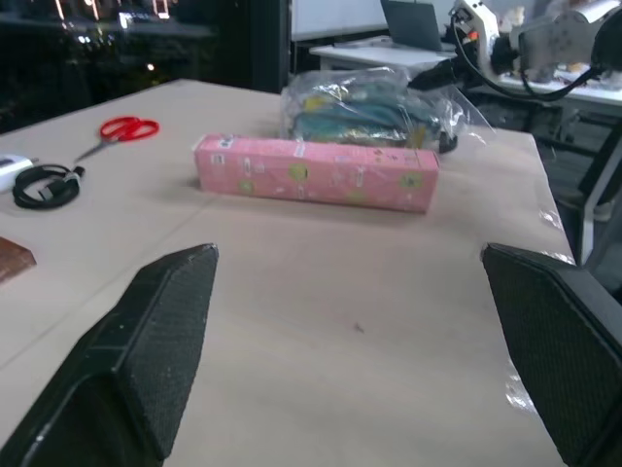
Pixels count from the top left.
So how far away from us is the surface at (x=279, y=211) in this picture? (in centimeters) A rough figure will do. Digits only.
41
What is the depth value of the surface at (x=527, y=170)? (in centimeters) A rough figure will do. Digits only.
53
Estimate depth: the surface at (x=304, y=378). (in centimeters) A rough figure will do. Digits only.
24
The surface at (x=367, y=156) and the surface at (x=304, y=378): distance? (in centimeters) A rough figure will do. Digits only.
24
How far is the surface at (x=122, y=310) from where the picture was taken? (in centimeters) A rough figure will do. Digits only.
7
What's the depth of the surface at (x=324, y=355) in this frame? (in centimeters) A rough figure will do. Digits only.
25
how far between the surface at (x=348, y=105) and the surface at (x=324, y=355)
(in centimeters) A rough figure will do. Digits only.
36
